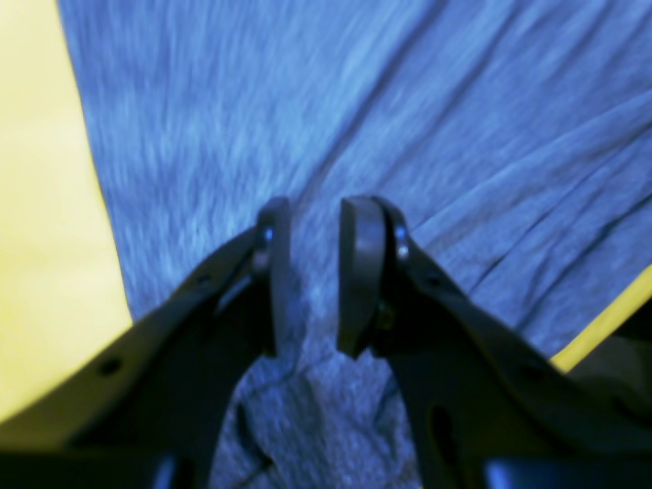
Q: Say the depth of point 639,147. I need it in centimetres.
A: 23.5 centimetres.
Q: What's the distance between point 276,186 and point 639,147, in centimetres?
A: They're about 24.0 centimetres apart.
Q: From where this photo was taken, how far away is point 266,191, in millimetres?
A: It's roughly 157 millimetres from the lens.
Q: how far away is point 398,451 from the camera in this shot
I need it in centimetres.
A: About 17.0 centimetres from the camera.
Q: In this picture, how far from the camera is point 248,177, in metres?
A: 0.155 metres from the camera.
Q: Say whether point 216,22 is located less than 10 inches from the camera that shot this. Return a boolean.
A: true
